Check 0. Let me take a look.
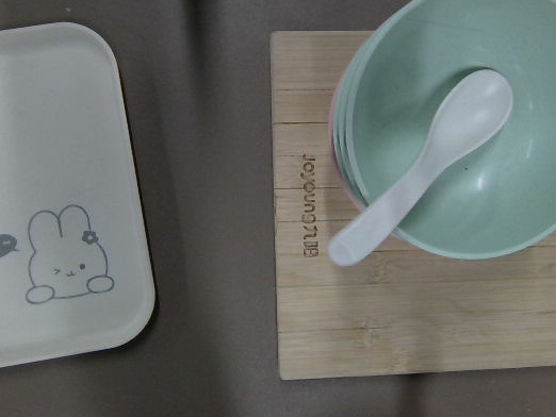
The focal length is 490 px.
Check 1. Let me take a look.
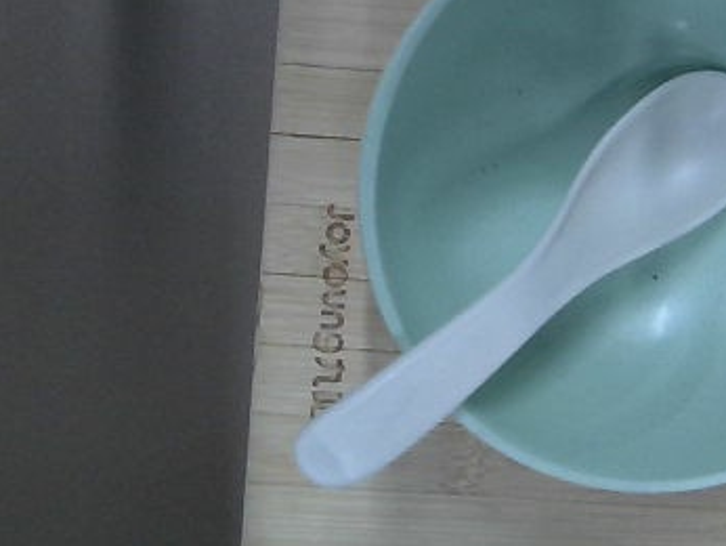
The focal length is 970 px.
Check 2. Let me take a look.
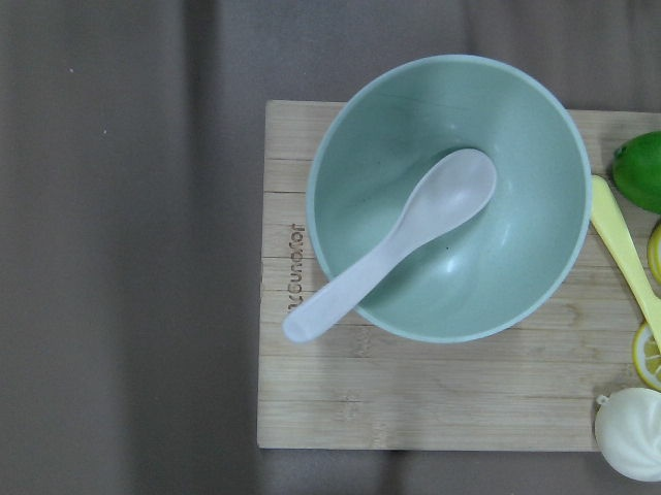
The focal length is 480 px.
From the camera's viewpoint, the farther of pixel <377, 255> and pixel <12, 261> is pixel <12, 261>.
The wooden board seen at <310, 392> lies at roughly 32.5 centimeters from the camera.
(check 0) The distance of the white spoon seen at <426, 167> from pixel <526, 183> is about 6.9 centimeters.
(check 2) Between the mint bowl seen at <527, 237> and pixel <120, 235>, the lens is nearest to the mint bowl seen at <527, 237>.
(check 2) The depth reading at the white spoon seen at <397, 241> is 23.8 centimeters.
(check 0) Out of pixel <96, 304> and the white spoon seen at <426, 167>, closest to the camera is the white spoon seen at <426, 167>.
